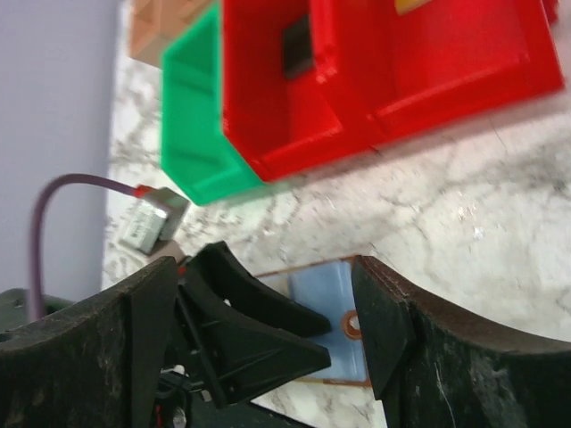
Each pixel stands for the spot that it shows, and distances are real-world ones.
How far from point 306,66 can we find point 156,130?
0.340m

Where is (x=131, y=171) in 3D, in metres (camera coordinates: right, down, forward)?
(-0.275, -0.076, 0.687)

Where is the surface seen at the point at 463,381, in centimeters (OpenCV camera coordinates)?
(2.9, 2.7, 6.3)

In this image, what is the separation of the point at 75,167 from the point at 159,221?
61.0 cm

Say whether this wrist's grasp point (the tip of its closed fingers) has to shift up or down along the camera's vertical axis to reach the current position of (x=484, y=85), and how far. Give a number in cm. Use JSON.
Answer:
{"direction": "up", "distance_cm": 9.5}

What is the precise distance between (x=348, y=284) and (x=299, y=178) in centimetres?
11.8

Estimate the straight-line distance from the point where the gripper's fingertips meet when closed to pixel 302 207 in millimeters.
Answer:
229

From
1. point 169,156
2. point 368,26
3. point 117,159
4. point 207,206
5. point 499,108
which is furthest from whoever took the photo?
point 117,159

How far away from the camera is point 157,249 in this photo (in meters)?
0.274

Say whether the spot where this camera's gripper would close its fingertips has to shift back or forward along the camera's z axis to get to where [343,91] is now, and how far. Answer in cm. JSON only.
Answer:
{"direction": "forward", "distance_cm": 11.2}

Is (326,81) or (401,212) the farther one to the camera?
(401,212)

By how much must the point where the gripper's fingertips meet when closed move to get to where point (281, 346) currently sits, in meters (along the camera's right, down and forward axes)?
(0.005, 0.073, 0.119)

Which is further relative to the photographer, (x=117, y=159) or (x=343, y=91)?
(x=117, y=159)

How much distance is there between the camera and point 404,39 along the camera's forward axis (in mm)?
309

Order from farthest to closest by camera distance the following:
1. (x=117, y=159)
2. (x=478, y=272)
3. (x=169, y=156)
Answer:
1. (x=117, y=159)
2. (x=169, y=156)
3. (x=478, y=272)

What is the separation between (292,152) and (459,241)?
0.149 metres

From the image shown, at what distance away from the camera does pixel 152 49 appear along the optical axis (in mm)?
481

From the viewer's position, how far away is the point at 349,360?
311 mm

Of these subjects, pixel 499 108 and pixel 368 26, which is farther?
pixel 368 26

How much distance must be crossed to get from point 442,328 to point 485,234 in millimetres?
201

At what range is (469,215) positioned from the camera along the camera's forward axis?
0.856ft

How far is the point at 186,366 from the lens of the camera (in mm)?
274

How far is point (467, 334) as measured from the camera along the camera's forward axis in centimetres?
7.3

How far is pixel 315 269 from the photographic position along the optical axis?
1.140ft

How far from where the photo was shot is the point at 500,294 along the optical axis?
0.795 feet

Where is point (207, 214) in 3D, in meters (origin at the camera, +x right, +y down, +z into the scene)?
(-0.100, 0.001, 0.493)

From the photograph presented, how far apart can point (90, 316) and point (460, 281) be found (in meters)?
0.240
